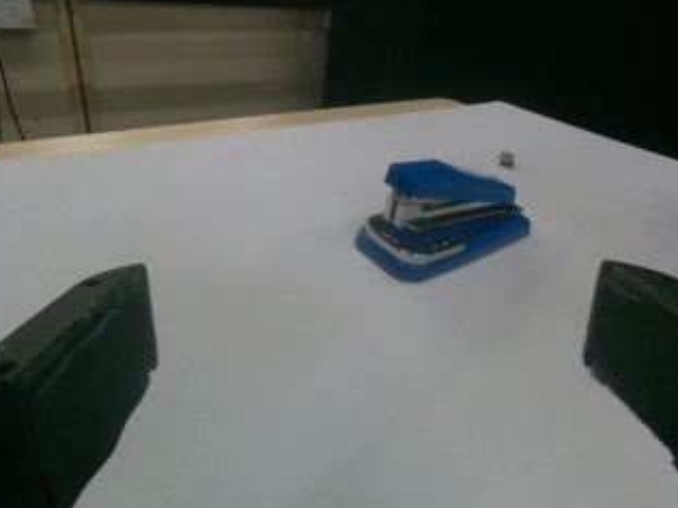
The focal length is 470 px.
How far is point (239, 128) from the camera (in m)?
0.530
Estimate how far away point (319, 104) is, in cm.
192.6
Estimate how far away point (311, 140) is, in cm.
46.0
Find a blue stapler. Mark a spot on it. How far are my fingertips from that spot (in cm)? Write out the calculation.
Where the fingertips would meet: pixel (362, 283), depth ≈ 11.4 cm
Blue stapler: pixel (450, 218), depth ≈ 29.9 cm
Ahead = object depth − fingertip depth = 29.9 − 11.4 = 18.5 cm
Right of the fingertips ≈ 7.2 cm
Down from the fingertips ≈ -2.9 cm
Straight-line distance = √(ahead² + right² + down²) = √(18.5² + 7.2² + (-2.9)²) = 20.1 cm
